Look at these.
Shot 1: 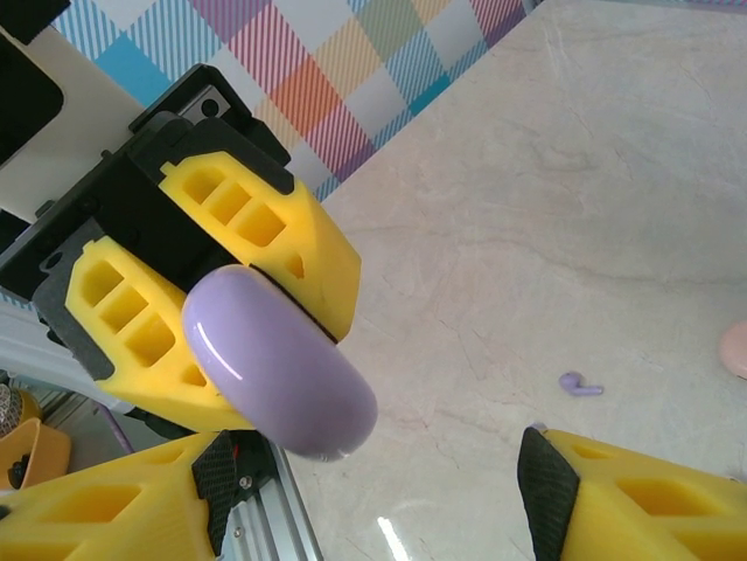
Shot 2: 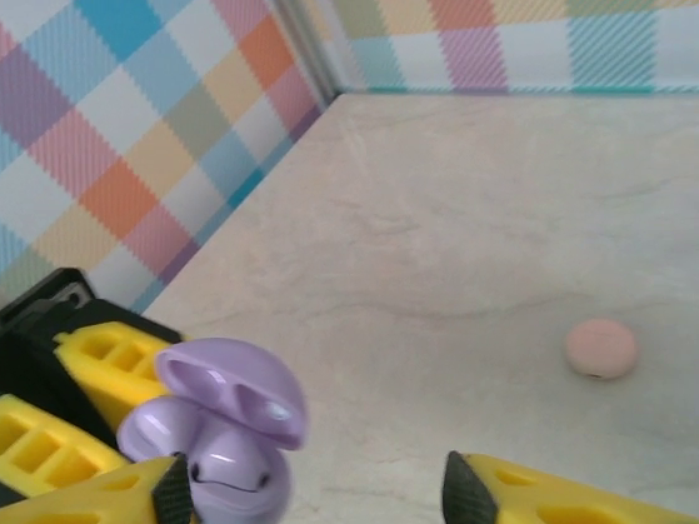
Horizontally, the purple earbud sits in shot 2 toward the left.
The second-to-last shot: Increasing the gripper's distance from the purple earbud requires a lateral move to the left.
